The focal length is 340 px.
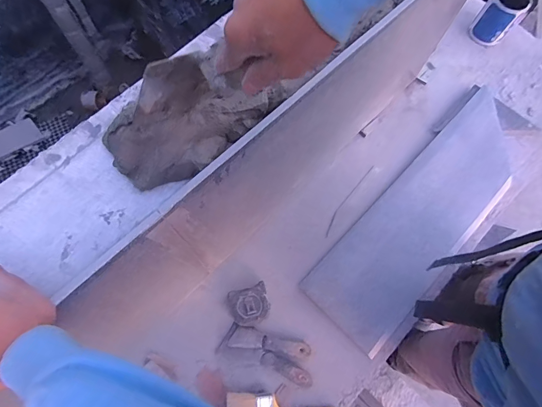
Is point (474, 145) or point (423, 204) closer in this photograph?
point (423, 204)

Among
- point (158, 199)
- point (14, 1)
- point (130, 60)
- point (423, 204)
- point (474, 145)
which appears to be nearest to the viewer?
point (158, 199)

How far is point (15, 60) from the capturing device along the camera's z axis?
149.8 cm

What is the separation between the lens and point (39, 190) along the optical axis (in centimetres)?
41.0

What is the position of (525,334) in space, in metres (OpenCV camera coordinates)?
(0.237, 0.122, 0.320)

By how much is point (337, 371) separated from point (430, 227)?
1.296 ft

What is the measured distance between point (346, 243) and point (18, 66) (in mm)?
1686

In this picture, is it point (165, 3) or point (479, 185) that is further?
point (165, 3)

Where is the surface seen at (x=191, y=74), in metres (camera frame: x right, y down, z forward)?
(-0.085, -0.137, 0.359)

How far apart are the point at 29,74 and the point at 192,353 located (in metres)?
1.614

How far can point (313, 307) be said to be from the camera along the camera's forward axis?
29.68 inches

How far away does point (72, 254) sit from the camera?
15.20 inches

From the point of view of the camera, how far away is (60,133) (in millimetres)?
1663

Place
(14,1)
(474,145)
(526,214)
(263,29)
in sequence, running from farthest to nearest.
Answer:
(526,214)
(14,1)
(474,145)
(263,29)

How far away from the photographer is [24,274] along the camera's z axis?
37.7cm

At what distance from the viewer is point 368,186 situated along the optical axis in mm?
892

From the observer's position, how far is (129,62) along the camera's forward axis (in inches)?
72.82

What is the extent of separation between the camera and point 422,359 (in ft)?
2.288

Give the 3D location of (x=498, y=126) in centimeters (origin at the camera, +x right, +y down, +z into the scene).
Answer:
(62.3, -21.0, 94.6)

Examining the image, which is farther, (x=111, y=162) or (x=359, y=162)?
(x=359, y=162)

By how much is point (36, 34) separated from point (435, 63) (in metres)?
1.633

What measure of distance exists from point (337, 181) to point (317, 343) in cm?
39.8

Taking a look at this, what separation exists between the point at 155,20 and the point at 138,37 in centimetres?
15.5
